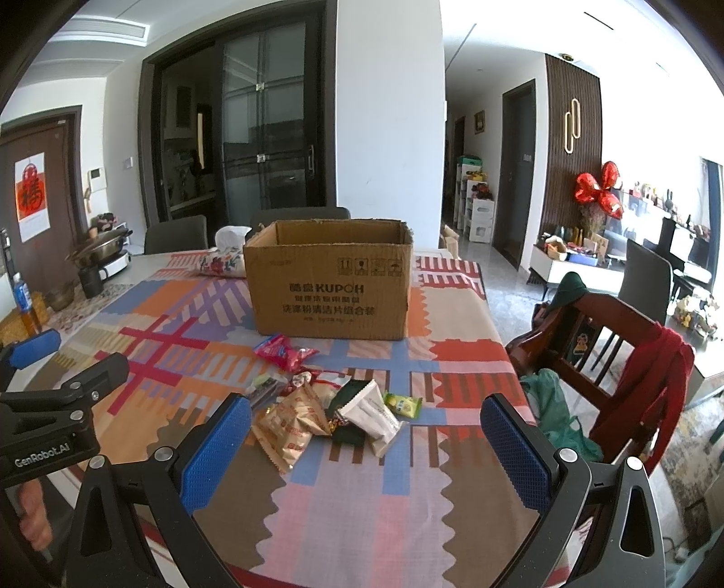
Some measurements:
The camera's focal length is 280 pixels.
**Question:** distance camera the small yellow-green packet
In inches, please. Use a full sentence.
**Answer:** Measured from the camera, the small yellow-green packet is 11.6 in away.

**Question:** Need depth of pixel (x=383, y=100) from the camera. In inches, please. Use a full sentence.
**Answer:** From the viewpoint of this photo, pixel (x=383, y=100) is 46.4 in away.

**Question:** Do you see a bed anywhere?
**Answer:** no

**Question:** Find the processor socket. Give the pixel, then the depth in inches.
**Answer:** The camera can't see the processor socket from here.

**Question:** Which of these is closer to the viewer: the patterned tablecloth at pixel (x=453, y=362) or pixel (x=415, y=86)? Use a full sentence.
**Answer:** Between pixel (x=415, y=86) and the patterned tablecloth at pixel (x=453, y=362), the nearer to the camera turns out to be the patterned tablecloth at pixel (x=453, y=362).

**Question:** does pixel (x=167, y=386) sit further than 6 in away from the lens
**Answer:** yes

